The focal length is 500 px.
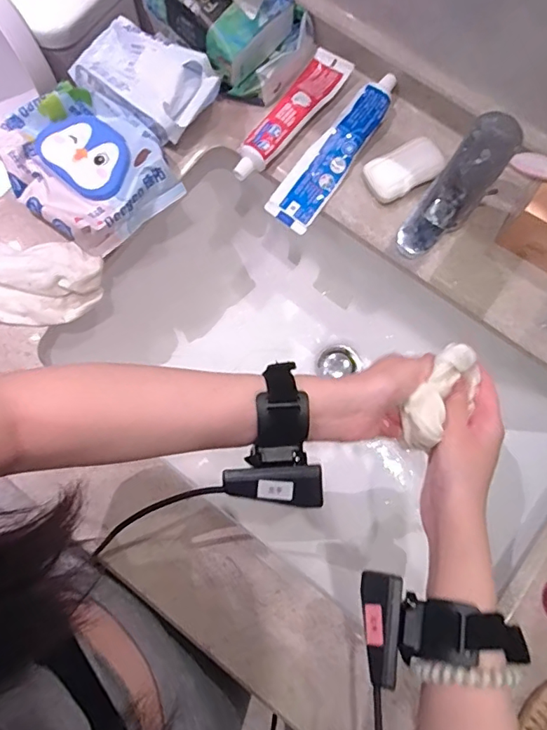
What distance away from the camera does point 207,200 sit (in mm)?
623

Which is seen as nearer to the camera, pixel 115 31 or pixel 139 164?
pixel 139 164

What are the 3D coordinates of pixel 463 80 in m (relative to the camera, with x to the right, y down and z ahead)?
(0.197, -0.294, 0.513)

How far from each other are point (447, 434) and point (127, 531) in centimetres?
30.1

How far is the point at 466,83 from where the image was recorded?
514mm

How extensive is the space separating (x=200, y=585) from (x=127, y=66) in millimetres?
542

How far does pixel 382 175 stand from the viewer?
1.692ft

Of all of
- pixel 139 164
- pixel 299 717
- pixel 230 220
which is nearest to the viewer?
pixel 299 717

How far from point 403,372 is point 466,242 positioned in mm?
244

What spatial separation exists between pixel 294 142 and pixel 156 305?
9.96 inches

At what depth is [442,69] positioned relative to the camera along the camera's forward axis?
516mm

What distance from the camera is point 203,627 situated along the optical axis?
450 millimetres

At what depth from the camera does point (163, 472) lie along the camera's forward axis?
0.480 meters

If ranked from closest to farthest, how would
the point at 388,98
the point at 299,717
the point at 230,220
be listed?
the point at 299,717, the point at 388,98, the point at 230,220

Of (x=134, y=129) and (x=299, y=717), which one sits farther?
(x=134, y=129)

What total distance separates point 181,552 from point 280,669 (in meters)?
0.135

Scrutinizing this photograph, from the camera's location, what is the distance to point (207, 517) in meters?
0.470

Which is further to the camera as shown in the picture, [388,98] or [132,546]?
[388,98]

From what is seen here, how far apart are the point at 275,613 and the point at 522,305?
0.389 meters

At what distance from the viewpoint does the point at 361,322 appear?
690 mm

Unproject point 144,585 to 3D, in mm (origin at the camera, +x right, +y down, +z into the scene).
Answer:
(-119, 202, 456)

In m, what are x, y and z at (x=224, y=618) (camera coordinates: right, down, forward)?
(-0.045, 0.231, 0.452)

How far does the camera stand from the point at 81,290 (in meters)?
0.502
